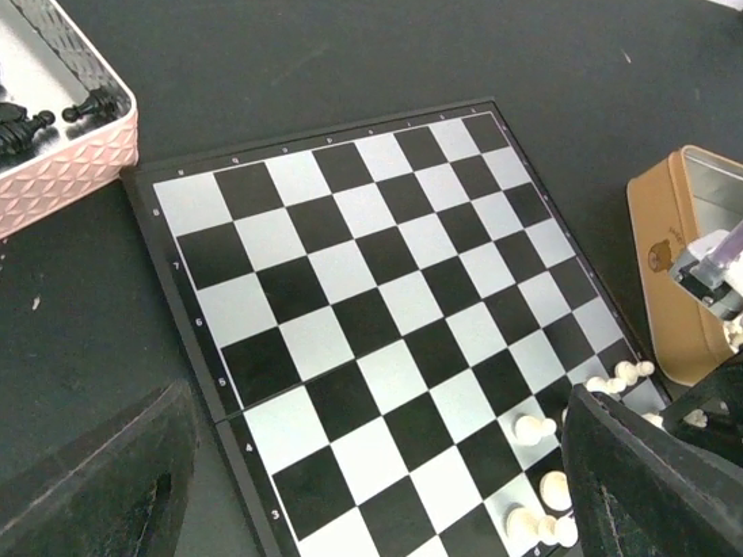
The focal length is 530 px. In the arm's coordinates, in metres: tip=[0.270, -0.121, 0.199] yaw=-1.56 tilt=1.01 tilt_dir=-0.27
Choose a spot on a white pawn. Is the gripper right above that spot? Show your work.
White pawn: at (553, 485)
Spot straight below the gripper: (227, 484)
Error right in the picture ≈ 0.172 m
Error up in the picture ≈ 0.003 m
Picture right, in the arm's axes = (cos(yaw), sin(yaw)) = (cos(-1.56), sin(-1.56)) = (0.011, -1.000)
Picture up, in the arm's axes = (-sin(yaw), cos(yaw)) = (1.000, 0.011)
Move = error right × picture right + error up × picture up = 0.172 × (0.011, -1.000) + 0.003 × (1.000, 0.011) = (0.005, -0.172) m
Target = tip + move = (0.270, -0.121) + (0.005, -0.172) = (0.275, -0.293) m
Length of the move = √(0.005² + (-0.172)²) = 0.172 m
Lined up (within 0.02 m)? 0.172 ≥ 0.02, so no
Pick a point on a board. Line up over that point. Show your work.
Board: at (384, 293)
Spot straight below the gripper: (227, 484)
Error right in the picture ≈ 0.073 m
Error up in the picture ≈ 0.103 m
Picture right, in the arm's axes = (cos(yaw), sin(yaw)) = (cos(-1.56), sin(-1.56)) = (0.011, -1.000)
Picture up, in the arm's axes = (-sin(yaw), cos(yaw)) = (1.000, 0.011)
Move = error right × picture right + error up × picture up = 0.073 × (0.011, -1.000) + 0.103 × (1.000, 0.011) = (0.104, -0.072) m
Target = tip + move = (0.270, -0.121) + (0.104, -0.072) = (0.374, -0.193) m
Length of the move = √(0.104² + (-0.072)²) = 0.126 m
Already lined up (within 0.02 m)? 0.126 ≥ 0.02, so no
